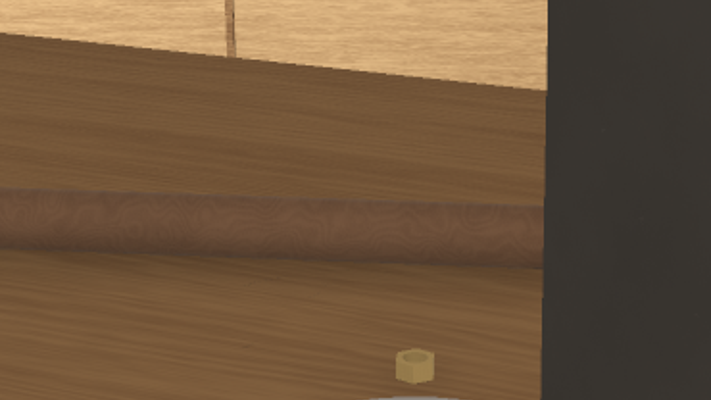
How far into the scene is the nut seen at x=414, y=366, counting from the camera?
[A] 39.3 centimetres
[B] 65.1 centimetres
B
How far into the scene is the hammer seen at x=162, y=225, counting from the camera?
[A] 156.9 centimetres
[B] 75.2 centimetres
[C] 327.3 centimetres
B
How far into the scene is the spot at pixel x=83, y=310, counting from the camera?
[A] 71.7 centimetres
[B] 114.7 centimetres
A
How far into the scene is the spot at pixel x=417, y=377, counting from the camera?
[A] 206.7 centimetres
[B] 65.3 centimetres
[C] 116.1 centimetres
B
How far into the scene is the spot at pixel x=433, y=383, counting from the camera?
[A] 65.4 centimetres
[B] 101.3 centimetres
A
